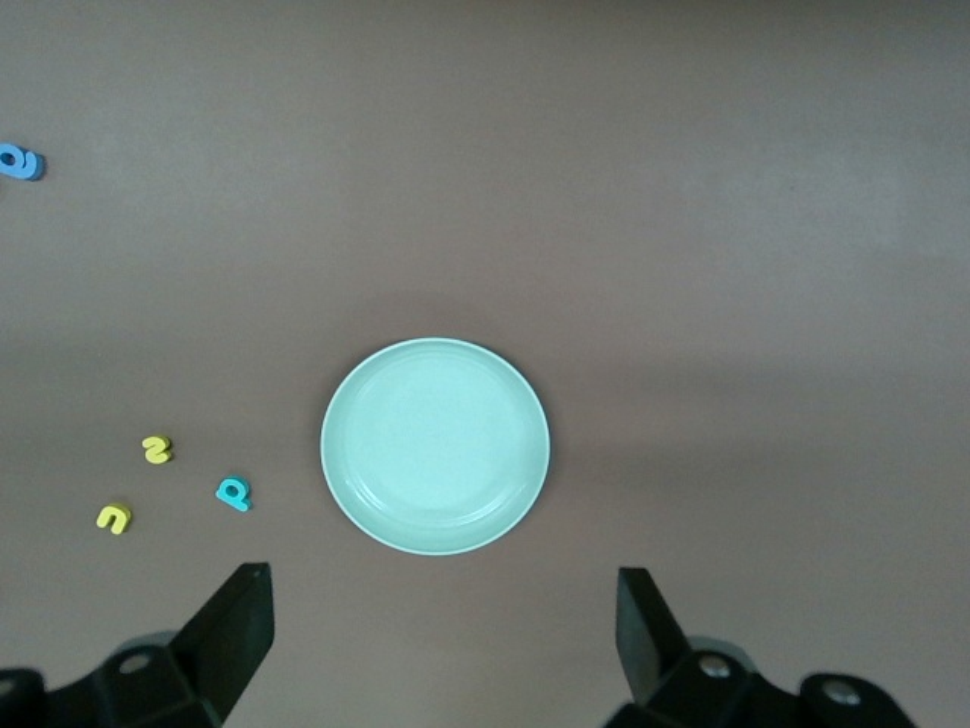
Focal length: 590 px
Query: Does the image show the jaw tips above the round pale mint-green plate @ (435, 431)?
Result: no
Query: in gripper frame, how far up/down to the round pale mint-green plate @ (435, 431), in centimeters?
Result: 4.1 down
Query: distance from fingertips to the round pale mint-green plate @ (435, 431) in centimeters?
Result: 36.6
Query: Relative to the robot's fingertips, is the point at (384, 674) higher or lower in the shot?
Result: lower
